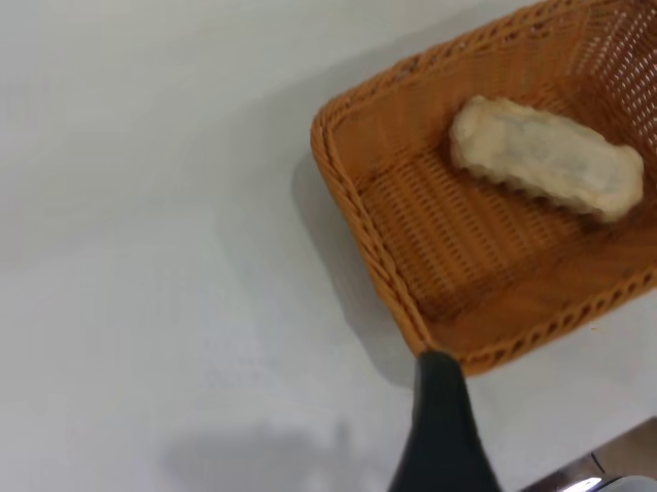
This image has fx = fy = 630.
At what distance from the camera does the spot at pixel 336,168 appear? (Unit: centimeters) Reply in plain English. I'd say 39.0 centimeters.
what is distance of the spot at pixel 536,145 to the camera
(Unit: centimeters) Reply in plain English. The camera is 45.3 centimeters from the spot at pixel 536,145.
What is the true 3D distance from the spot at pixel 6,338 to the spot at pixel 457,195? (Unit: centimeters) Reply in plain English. Estimated: 33.7 centimeters.
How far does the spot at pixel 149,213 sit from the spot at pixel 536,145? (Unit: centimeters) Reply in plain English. It's about 28.6 centimeters.
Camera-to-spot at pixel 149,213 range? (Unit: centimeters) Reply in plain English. 46.6 centimeters or so.
